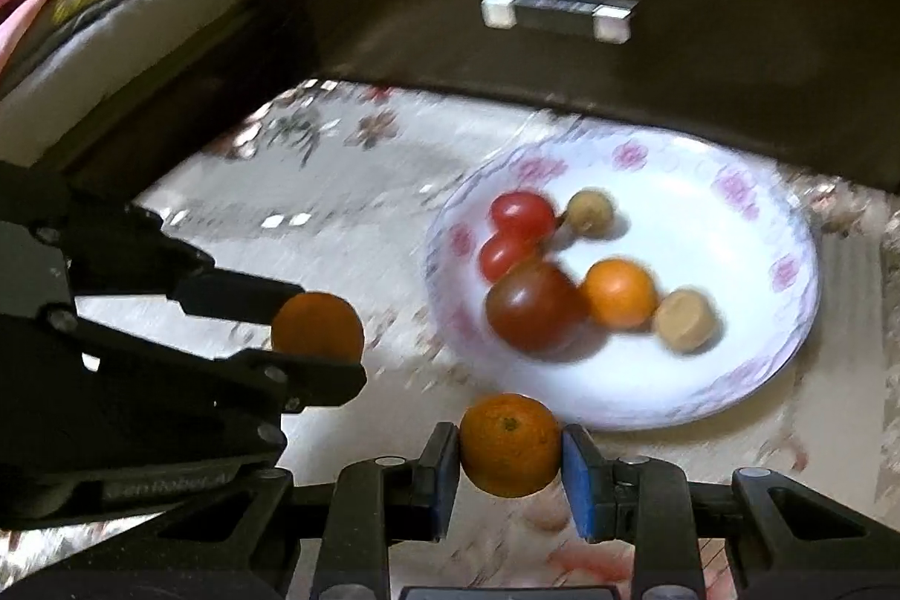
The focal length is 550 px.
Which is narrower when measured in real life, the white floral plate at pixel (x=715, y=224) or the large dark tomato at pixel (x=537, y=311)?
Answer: large dark tomato
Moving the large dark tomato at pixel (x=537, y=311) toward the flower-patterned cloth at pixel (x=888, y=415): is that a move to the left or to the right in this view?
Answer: right
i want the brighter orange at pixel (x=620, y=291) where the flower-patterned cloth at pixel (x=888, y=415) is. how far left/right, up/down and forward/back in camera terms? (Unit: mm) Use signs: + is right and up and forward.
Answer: 124, -56, -25
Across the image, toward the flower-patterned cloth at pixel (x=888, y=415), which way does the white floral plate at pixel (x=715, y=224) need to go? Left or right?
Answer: right
